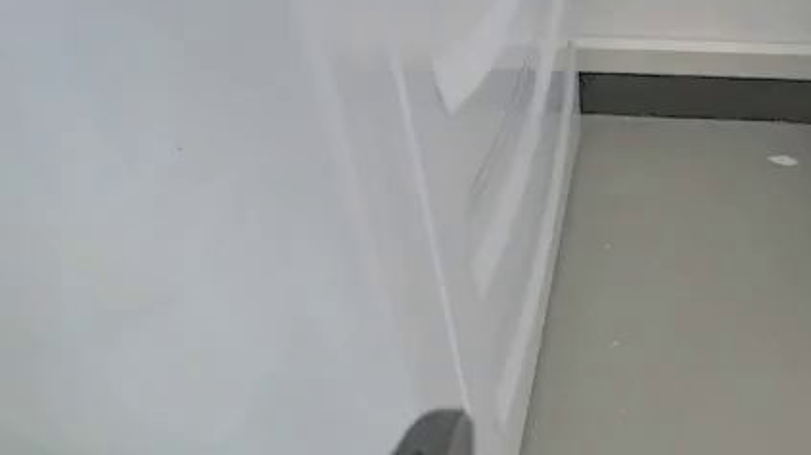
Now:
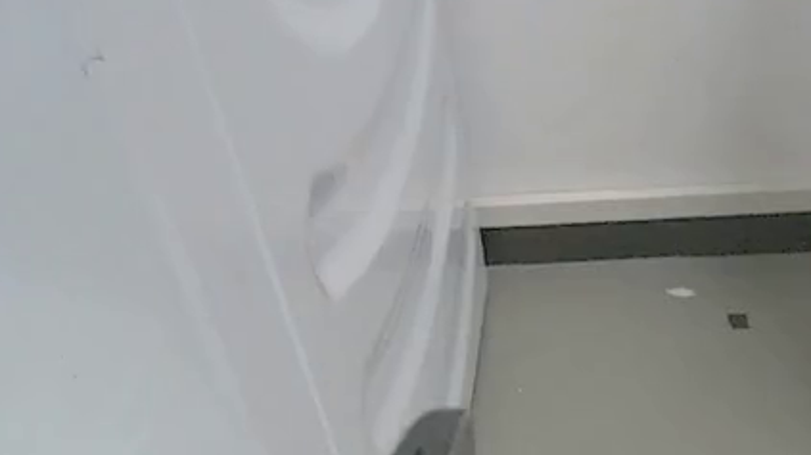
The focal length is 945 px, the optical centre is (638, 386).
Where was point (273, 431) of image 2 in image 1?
[383, 236]
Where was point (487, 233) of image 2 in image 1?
[586, 78]
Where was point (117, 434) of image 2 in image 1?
[218, 222]
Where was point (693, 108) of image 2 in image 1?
out of view
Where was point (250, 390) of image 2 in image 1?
[364, 186]
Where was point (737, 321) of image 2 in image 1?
out of view
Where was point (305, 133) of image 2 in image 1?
out of view
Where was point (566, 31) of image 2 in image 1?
out of view
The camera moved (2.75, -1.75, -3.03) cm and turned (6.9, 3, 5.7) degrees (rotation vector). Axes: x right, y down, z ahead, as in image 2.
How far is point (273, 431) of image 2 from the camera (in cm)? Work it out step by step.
In image 1: (383, 236)
Lens distortion: small
Corrected for the turn = (383, 236) rotated by (-6.9, -3, -5.7) degrees = (324, 378)
Disparity in y = 378 - 431 = -53 px
Pixels from centre = 378 - 386 = -8 px
Depth = (focal length * move down - pixels from centre * move ahead) / disparity = (945 * (-1.75) - (-8) * (-3.03)) / (-53) = (-1653.75 - 24.24) / (-53) = -1677.99 / (-53) = 31.7 cm
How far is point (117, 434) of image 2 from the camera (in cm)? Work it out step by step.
In image 1: (218, 222)
Lens distortion: small
Corrected for the turn = (218, 222) rotated by (-6.9, -3, -5.7) degrees = (153, 380)
Disparity in y = 380 - 434 = -54 px
Pixels from centre = 380 - 386 = -6 px
Depth = (focal length * move down - pixels from centre * move ahead) / disparity = (945 * (-1.75) - (-6) * (-3.03)) / (-54) = (-1653.75 - 18.18) / (-54) = -1671.93 / (-54) = 31.0 cm
